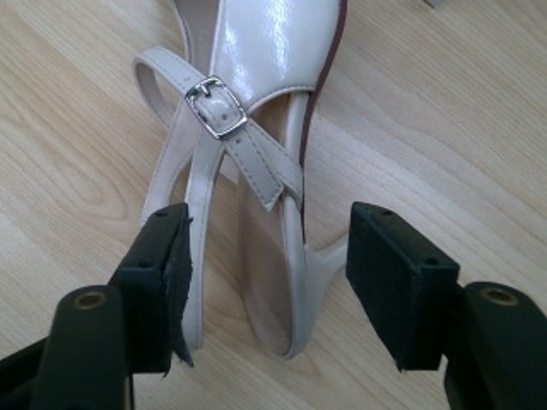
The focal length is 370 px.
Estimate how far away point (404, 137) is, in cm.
18.7
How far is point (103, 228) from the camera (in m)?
0.175
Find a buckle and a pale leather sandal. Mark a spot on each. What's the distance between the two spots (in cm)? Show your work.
Buckle: pixel (224, 103), depth ~ 10.5 cm
Pale leather sandal: pixel (260, 43), depth ~ 12.0 cm
Offset across the image ~ 2.6 cm
Depth offset = 12.0 - 10.5 = 1.5 cm
Distance = sqrt(offset across the image**2 + depth offset**2) = sqrt(2.6**2 + 1.5**2) = 3.0 cm
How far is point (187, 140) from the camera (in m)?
0.163
